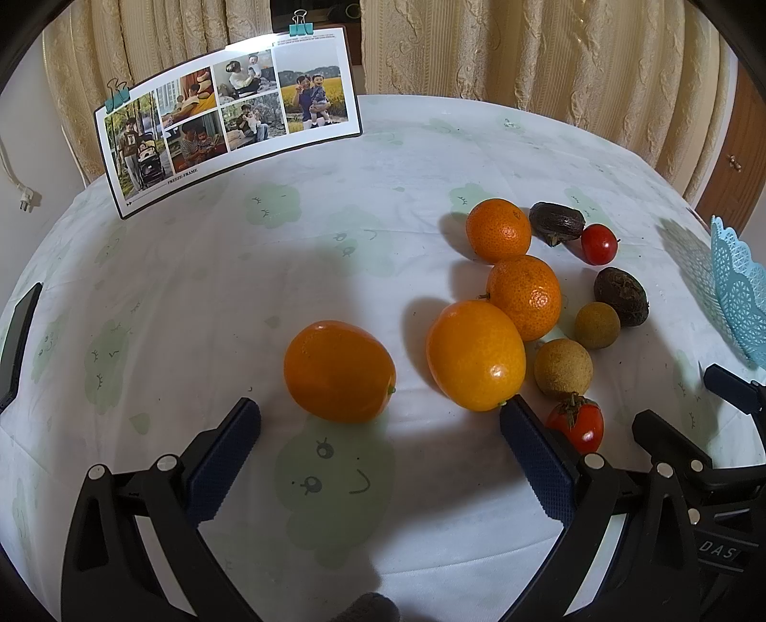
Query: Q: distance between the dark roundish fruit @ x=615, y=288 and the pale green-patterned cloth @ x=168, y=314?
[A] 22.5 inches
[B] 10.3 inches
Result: B
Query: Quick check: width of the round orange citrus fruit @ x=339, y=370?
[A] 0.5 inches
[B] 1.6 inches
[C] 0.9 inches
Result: B
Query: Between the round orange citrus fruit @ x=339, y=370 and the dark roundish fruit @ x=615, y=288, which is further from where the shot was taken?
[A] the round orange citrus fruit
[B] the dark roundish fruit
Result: B
